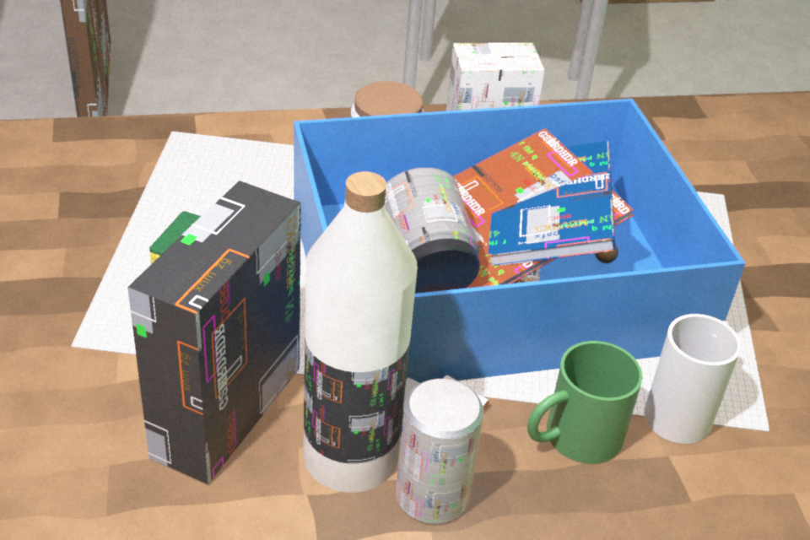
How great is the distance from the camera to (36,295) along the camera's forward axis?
3.826ft

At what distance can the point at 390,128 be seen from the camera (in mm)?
1257

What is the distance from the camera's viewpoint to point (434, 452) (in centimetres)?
91.5

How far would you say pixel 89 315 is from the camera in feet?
3.76

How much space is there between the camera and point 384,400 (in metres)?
0.93

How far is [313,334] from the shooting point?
35.36 inches

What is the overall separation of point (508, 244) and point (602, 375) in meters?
0.17

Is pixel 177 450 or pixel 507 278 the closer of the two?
pixel 177 450

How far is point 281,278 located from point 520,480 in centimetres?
28.6

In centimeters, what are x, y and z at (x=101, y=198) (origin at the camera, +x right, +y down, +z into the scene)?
(-35.2, -8.3, 129.6)

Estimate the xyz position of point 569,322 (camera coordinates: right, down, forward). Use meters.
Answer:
(0.160, 0.052, 1.093)

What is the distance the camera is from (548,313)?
1.08m

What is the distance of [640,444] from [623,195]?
0.38 metres

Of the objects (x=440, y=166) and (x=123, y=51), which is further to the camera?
(x=123, y=51)

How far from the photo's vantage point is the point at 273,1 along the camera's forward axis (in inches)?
119.81

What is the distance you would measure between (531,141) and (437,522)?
47.8 cm

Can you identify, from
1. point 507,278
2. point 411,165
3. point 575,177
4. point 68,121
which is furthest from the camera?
point 68,121
